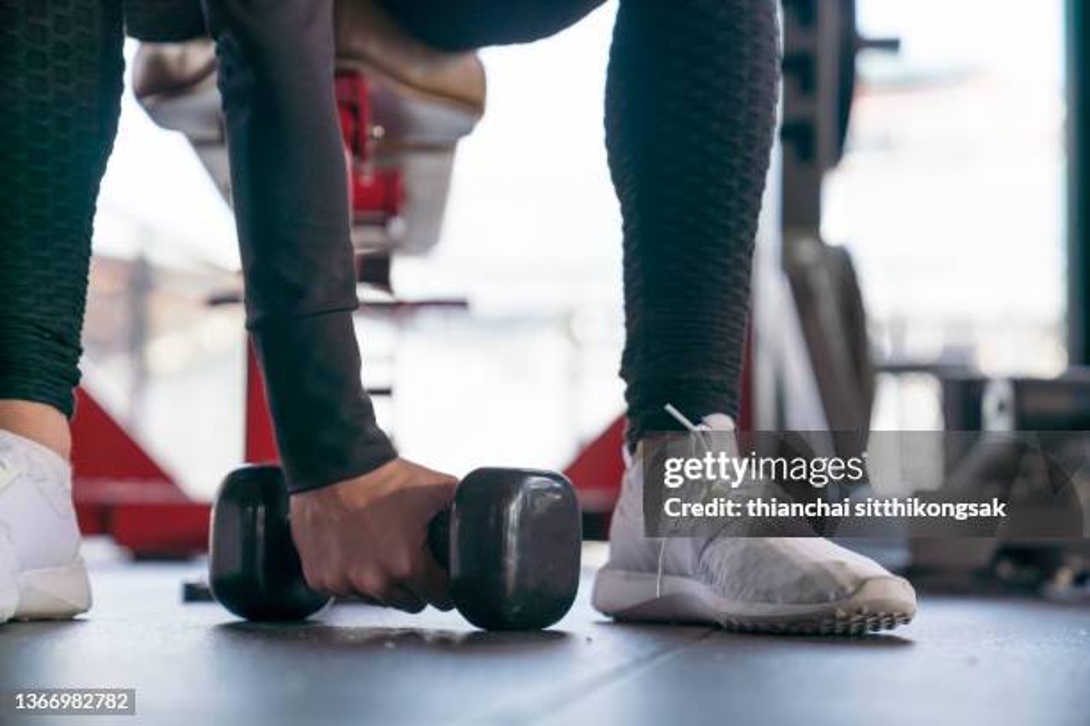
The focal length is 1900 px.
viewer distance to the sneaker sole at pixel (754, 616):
4.6 feet
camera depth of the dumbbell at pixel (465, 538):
4.4 feet
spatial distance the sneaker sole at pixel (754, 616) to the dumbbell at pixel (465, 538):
0.7 feet
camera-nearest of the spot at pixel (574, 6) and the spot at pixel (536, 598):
The spot at pixel (536, 598)
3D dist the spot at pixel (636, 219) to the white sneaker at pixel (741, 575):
1.0 feet
